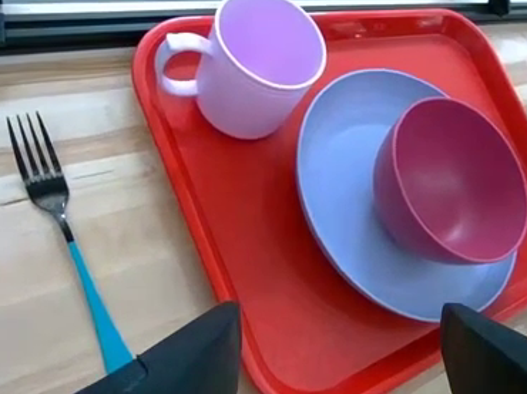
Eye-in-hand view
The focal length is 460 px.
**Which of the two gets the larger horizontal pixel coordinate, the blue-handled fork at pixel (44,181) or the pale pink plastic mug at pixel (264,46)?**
the pale pink plastic mug

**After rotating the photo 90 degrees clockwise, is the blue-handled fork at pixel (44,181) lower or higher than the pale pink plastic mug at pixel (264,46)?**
higher

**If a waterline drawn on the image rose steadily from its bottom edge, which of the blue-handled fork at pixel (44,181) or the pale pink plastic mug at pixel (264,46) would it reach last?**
the pale pink plastic mug

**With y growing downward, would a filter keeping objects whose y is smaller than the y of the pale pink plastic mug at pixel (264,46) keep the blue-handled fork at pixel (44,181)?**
no

